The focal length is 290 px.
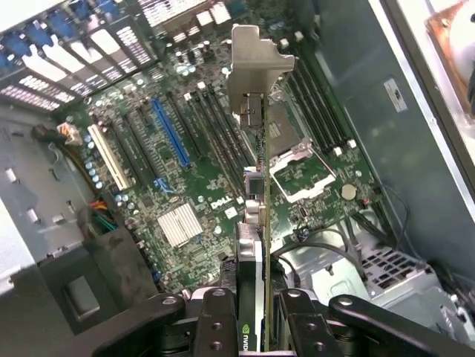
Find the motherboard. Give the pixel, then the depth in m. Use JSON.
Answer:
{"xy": [186, 186], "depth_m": 0.370}

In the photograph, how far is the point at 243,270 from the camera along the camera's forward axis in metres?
0.13

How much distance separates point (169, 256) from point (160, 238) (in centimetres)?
2.6

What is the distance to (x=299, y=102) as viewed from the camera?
0.37 metres

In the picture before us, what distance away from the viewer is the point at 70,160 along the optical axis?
0.35m

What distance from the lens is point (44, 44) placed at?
249 mm

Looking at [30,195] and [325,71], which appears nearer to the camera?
[30,195]

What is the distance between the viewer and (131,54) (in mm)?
322

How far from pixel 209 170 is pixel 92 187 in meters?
0.15

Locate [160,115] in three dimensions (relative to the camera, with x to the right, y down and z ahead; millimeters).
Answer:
(-93, -81, 357)

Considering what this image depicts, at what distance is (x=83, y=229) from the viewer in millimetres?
301

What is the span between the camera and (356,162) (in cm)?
37.6

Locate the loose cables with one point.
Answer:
(326, 245)

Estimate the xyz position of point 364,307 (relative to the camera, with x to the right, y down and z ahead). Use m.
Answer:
(0.042, 0.041, 0.095)

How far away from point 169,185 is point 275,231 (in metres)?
0.15

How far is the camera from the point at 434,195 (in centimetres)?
27.2

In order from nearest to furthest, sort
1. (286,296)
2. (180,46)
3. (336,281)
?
(286,296), (336,281), (180,46)

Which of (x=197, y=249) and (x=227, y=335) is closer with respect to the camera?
(x=227, y=335)

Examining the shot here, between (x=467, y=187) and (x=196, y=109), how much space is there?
28.6cm
